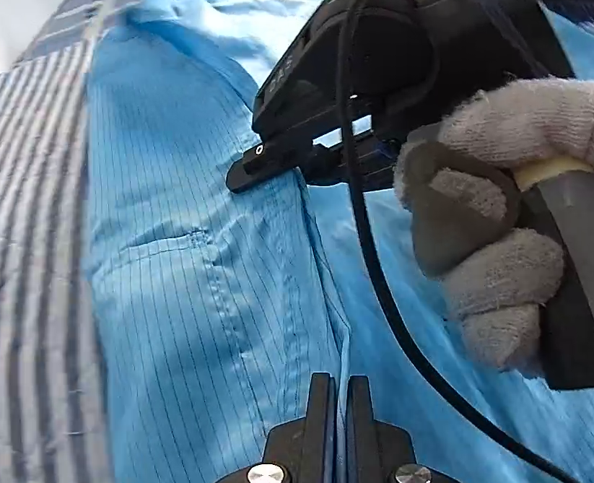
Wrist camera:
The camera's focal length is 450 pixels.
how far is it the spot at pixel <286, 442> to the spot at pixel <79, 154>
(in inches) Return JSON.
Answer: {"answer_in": 13.7}
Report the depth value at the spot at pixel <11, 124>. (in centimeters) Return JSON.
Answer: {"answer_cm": 43.4}
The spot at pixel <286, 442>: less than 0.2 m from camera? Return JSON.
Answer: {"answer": true}
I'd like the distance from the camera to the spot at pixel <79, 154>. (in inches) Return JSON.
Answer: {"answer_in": 14.0}
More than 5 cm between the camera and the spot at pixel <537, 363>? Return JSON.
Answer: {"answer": true}
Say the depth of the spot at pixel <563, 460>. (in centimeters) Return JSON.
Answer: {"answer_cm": 15.9}
